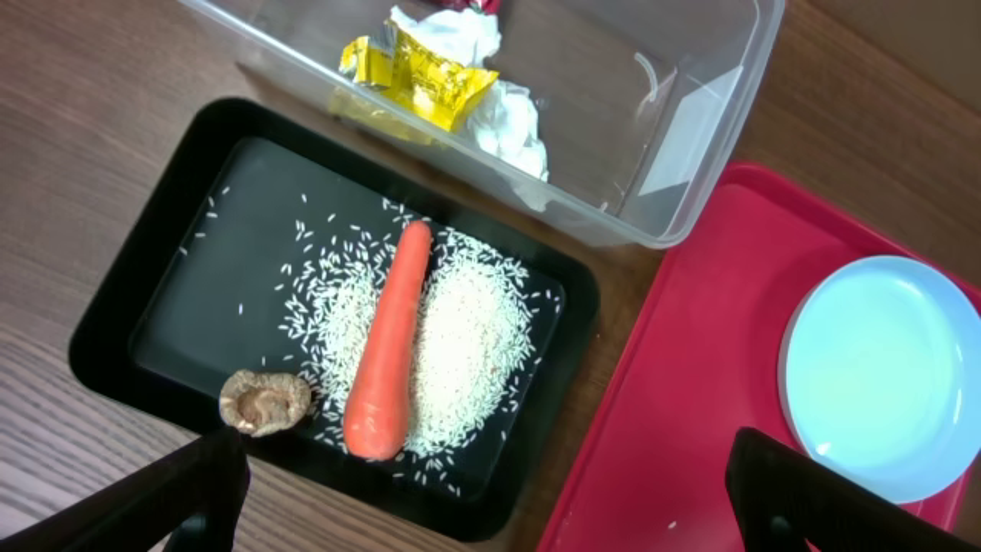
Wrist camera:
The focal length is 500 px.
Question: Swiping the carrot toward the gripper: left or right, from the camera's view?
Answer: right

Question: Would a rule saying the gripper must be to the right of the carrot, in the camera's view, be satisfied?
Answer: yes

